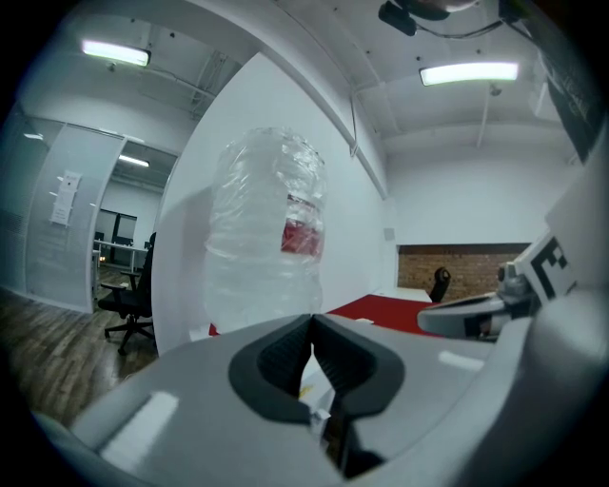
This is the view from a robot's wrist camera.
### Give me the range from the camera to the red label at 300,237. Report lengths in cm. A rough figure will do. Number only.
24

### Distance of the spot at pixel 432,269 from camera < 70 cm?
No

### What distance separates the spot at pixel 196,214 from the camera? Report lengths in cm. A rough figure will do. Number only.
33

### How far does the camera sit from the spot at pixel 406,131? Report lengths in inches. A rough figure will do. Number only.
66

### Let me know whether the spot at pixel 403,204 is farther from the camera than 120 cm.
Yes

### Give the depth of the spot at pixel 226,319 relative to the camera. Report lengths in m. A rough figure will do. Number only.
0.21

